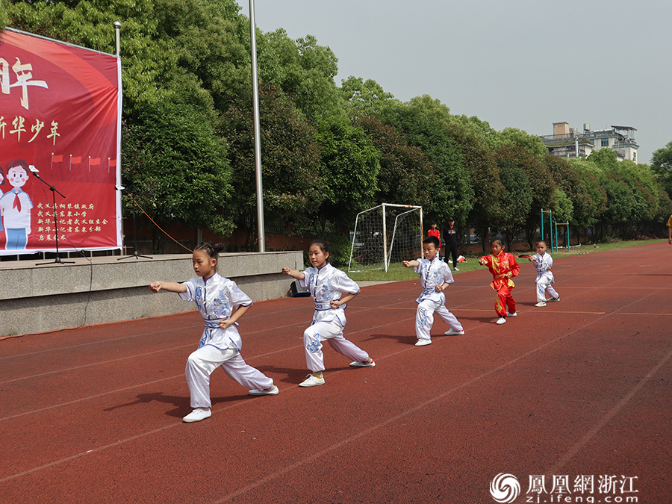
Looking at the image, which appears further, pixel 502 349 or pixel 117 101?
pixel 117 101

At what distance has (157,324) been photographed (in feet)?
34.5

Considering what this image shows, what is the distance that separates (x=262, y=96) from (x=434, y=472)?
1684cm

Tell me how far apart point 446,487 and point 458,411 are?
1438 mm

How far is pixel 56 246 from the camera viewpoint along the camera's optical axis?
10.9 m

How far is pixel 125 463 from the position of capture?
384 cm

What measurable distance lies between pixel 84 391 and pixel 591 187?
51.8 m

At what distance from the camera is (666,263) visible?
73.6 ft

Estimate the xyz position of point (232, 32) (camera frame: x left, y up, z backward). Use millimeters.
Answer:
(4134, 8774, -23453)

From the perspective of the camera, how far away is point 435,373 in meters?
6.03

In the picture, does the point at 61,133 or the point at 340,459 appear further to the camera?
the point at 61,133

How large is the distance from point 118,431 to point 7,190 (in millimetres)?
8009

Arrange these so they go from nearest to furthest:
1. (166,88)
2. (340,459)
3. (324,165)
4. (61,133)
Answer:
(340,459) → (61,133) → (166,88) → (324,165)

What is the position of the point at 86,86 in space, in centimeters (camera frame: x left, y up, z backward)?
(521, 346, -1223)

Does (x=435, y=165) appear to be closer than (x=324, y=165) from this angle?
No

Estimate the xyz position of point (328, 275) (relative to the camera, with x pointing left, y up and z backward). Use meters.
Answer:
(0.07, -0.23, -5.95)

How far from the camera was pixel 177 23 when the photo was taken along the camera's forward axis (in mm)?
20688

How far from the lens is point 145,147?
1549cm

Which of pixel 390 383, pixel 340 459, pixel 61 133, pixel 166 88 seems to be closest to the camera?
pixel 340 459

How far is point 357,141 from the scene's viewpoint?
22.3 meters

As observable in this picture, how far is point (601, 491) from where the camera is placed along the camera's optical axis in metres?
3.23

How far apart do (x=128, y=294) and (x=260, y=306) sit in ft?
9.65

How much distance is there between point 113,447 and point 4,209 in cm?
819
